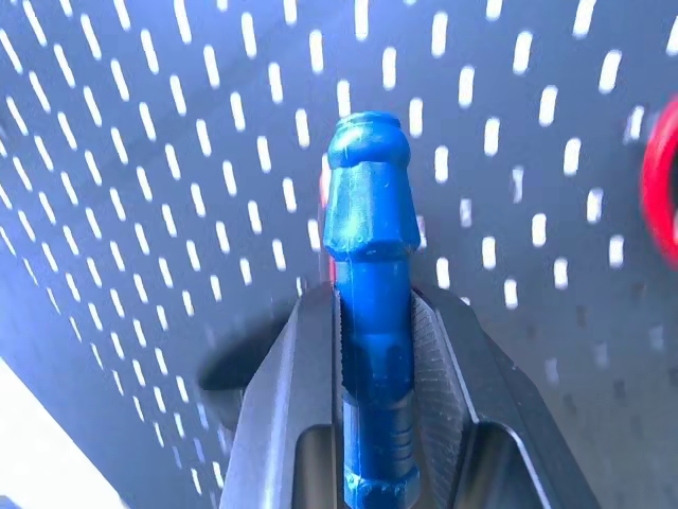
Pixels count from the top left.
Who is nearer to the camera, the blue-handled screwdriver near (371, 276) or the spot at (35, 129)? The blue-handled screwdriver near (371, 276)
The spot at (87, 125) — depth? Answer in meters. Roughly is fine. 0.17 metres
Is the gap between the camera and the spot at (574, 284) smaller than 0.08 metres? No
Let me know the depth of the spot at (412, 404). Answer in meters. Roughly is fine. 0.09 metres
How do the spot at (171, 278) and the spot at (148, 25) compare, which is closer to the camera? The spot at (148, 25)
How far away from the viewer does the spot at (511, 172) sit? Answer in meters. Roughly is fine. 0.14 metres
